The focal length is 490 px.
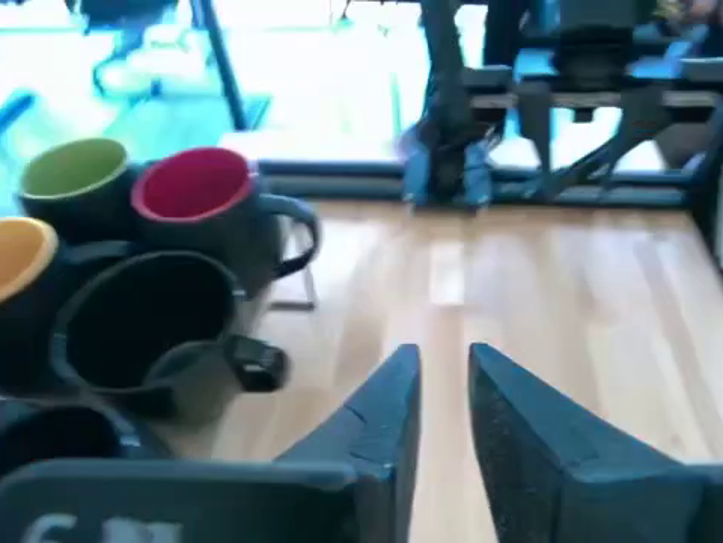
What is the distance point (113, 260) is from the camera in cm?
34.5

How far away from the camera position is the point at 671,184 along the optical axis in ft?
2.29

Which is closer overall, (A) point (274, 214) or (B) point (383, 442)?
(B) point (383, 442)

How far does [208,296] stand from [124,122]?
2828 millimetres

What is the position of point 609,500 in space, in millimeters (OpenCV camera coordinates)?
(25, 23, 47)

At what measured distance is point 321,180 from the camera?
77.0 centimetres

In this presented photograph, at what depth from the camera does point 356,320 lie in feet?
1.94

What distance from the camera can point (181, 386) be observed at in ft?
0.95

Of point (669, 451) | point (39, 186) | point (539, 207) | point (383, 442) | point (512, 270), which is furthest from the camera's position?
point (539, 207)

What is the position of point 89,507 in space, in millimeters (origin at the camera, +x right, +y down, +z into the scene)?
(-20, 17, 37)

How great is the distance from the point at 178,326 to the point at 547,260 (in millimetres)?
469

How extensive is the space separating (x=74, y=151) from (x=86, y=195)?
68 millimetres

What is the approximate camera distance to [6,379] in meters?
0.33

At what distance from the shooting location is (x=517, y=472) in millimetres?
72

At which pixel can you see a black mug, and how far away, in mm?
(136, 315), 359 mm

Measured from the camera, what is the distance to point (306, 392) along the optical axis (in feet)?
1.74

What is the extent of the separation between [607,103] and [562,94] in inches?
1.33

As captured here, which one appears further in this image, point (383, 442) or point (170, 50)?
point (170, 50)
